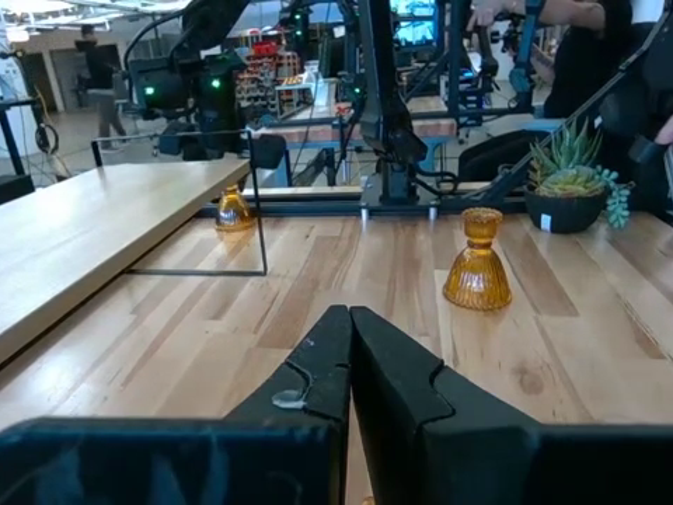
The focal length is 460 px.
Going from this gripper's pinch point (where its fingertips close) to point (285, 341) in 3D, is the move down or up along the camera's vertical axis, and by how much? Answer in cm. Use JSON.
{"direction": "down", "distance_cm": 6.5}

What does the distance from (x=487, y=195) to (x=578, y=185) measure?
14.4 cm

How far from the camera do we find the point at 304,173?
2.060m

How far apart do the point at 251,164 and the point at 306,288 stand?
0.515ft

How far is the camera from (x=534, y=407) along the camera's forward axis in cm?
33.2

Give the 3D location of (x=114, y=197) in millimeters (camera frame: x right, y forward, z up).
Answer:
(-202, 399, 50)

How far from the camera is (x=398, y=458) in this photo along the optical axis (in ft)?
0.228

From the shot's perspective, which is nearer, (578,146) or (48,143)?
(578,146)

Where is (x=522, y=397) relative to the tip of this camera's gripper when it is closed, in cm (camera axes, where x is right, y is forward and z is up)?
(13.4, 23.2, -8.7)

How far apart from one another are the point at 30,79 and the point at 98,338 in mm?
3730

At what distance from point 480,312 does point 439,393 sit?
0.412 metres

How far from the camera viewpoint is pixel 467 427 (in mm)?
57

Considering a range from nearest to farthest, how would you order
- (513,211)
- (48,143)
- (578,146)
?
(578,146), (513,211), (48,143)

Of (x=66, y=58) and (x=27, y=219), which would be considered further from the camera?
(x=66, y=58)

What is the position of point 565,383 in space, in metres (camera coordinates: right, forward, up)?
(0.174, 0.354, -0.100)

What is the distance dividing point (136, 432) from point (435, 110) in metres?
2.153

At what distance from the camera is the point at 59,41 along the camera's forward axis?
10.785 ft

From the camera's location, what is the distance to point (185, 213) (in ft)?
1.208

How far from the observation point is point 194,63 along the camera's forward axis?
573mm

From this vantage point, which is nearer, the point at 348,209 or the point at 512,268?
the point at 512,268

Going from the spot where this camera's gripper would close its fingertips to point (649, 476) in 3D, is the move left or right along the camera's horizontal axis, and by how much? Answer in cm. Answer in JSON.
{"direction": "right", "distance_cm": 2.2}

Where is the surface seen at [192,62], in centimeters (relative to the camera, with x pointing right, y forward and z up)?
(-18.4, 56.9, 24.3)

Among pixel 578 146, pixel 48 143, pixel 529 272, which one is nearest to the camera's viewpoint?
pixel 529 272

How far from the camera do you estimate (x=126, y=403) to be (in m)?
0.362

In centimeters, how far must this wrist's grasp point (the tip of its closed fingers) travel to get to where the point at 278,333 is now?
34.8

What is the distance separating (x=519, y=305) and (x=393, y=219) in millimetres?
293

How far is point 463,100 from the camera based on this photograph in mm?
2130
